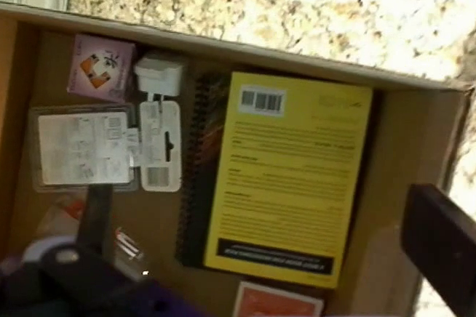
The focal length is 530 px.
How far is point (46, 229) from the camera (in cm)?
58.0
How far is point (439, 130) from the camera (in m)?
0.338
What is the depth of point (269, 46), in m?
0.576
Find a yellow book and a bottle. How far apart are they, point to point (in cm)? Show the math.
Yellow book: pixel (287, 176), depth ≈ 54.7 cm
Bottle: pixel (129, 252), depth ≈ 58.2 cm
Gap across the image ≈ 18.5 cm
Depth gap = 58.2 - 54.7 = 3.5 cm
Total distance = √(gap across the image² + depth gap²) = √(18.5² + 3.5²) = 18.8 cm
